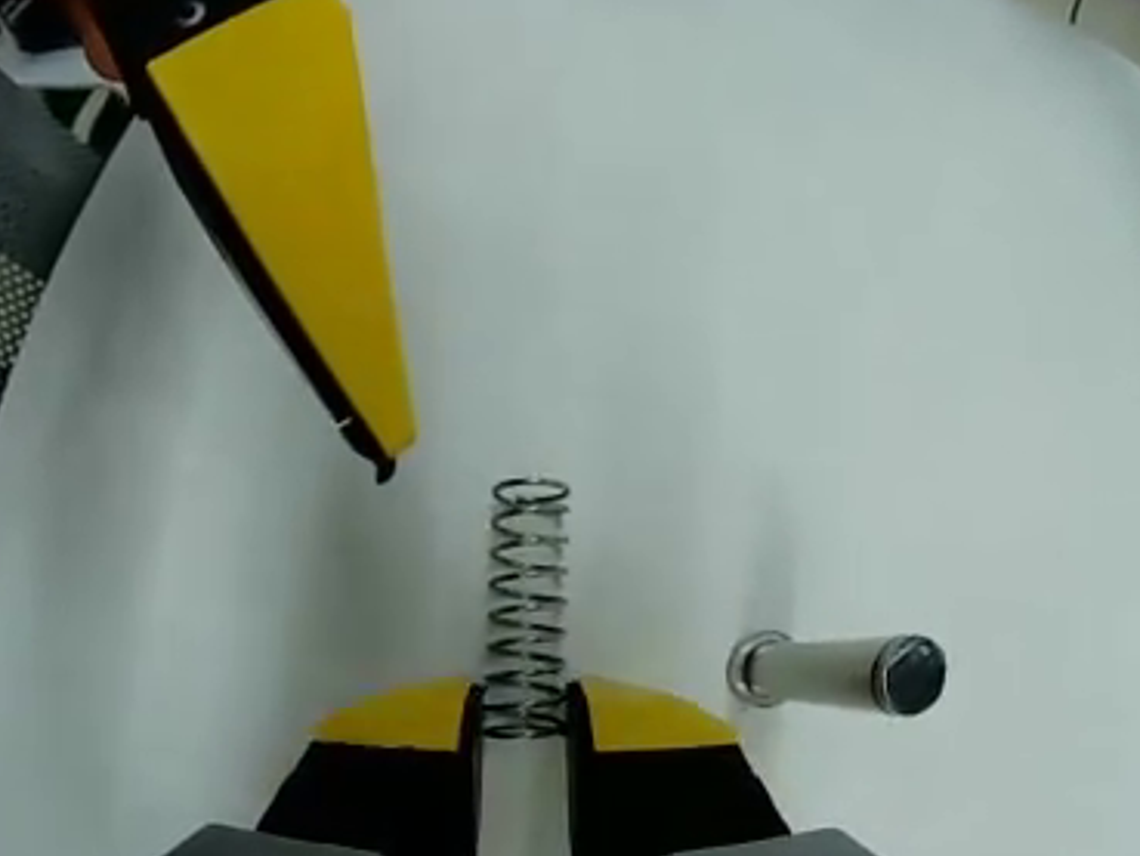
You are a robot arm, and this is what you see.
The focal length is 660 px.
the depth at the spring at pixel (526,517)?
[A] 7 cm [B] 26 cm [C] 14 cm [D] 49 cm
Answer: C
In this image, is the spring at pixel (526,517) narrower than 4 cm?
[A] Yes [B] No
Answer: A
